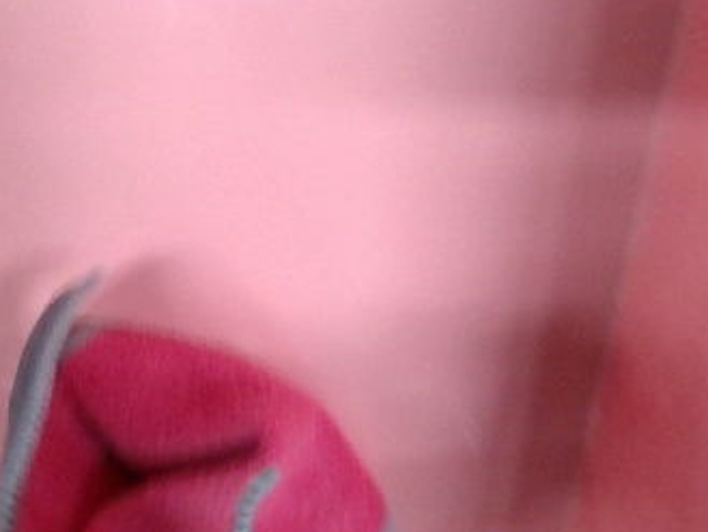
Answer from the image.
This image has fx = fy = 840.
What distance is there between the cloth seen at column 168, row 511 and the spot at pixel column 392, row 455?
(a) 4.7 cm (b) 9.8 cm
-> (b) 9.8 cm
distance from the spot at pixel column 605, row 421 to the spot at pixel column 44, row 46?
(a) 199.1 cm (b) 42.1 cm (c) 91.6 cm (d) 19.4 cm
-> (d) 19.4 cm
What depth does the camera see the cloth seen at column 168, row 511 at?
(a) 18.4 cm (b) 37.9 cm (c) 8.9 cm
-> (a) 18.4 cm
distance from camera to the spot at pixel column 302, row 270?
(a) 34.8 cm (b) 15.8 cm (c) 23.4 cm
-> (c) 23.4 cm
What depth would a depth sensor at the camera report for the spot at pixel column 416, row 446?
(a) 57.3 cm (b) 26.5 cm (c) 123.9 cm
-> (b) 26.5 cm
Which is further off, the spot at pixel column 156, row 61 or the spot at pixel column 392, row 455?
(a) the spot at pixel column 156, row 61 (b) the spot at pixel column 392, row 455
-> (b) the spot at pixel column 392, row 455
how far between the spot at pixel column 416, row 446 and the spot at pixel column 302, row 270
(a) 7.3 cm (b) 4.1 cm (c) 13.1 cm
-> (a) 7.3 cm
